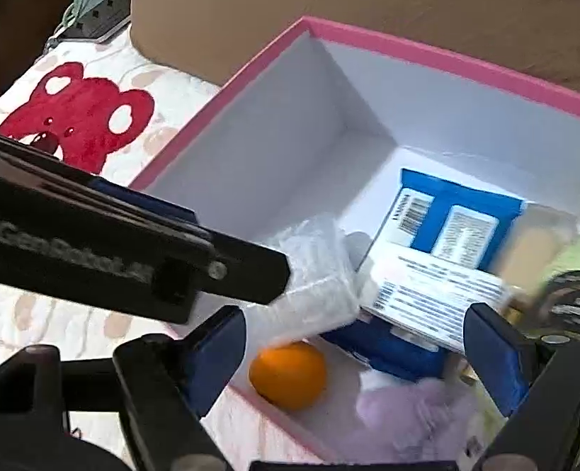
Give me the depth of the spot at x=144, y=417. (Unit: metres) 0.07
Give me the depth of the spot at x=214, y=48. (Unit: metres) 0.46
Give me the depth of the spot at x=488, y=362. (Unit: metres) 0.11
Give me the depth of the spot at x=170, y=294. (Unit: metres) 0.11
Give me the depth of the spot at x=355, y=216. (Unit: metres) 0.36
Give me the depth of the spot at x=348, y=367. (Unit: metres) 0.30
